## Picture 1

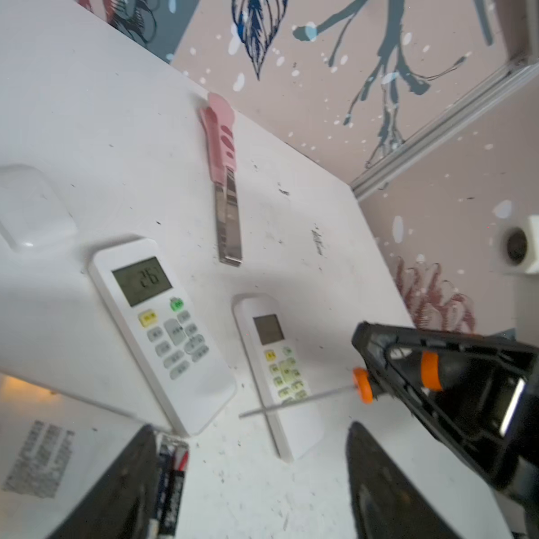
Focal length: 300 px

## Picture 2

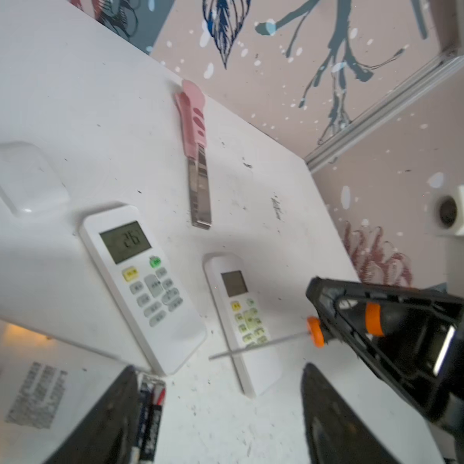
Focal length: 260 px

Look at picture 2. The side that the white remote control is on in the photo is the left.
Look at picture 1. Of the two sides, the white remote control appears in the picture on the left.
